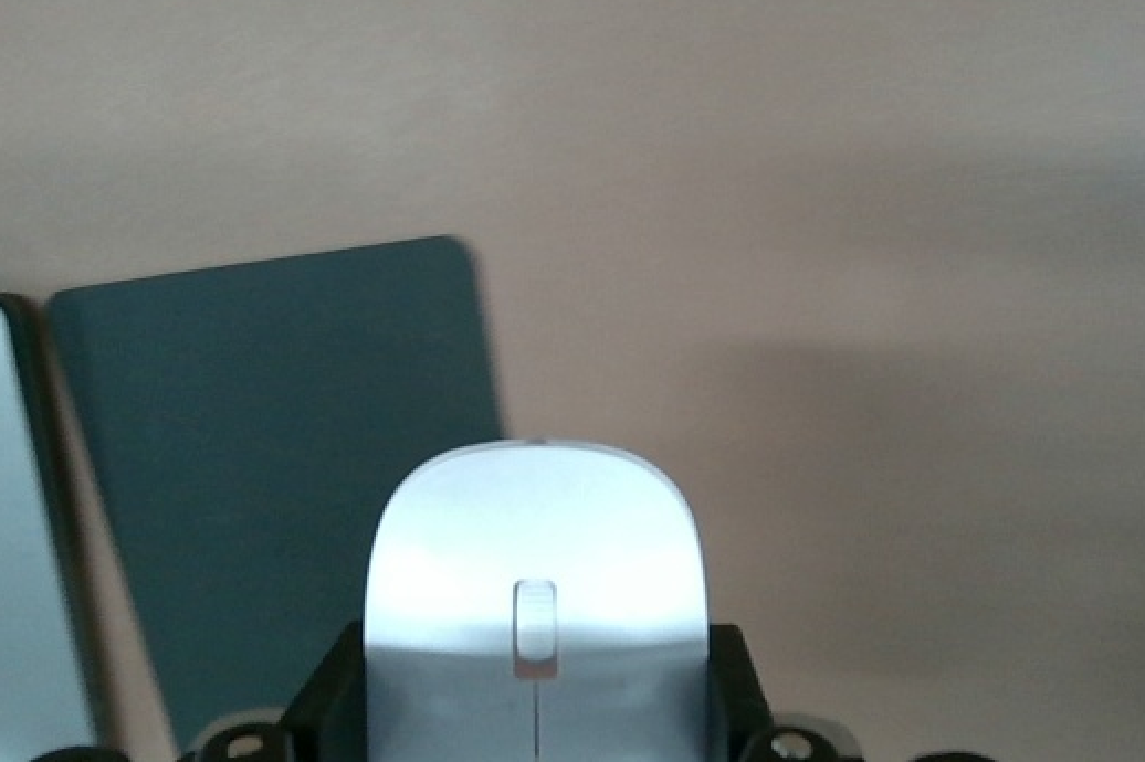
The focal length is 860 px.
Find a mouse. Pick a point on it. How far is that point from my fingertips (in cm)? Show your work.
Where the fingertips would meet: pixel (541, 693), depth: about 16.4 cm
Mouse: pixel (538, 659), depth: about 13.6 cm
Forward = object depth - fingertip depth = 13.6 - 16.4 = -2.8 cm
Right of the fingertips: about 0.1 cm
Down from the fingertips: about -1.6 cm
Distance = sqrt(forward^2 + right^2 + down^2) = sqrt((-2.8)^2 + 0.1^2 + (-1.6)^2) = 3.2 cm
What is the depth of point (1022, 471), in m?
0.277
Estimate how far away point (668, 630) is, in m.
0.137
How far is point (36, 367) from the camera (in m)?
0.309
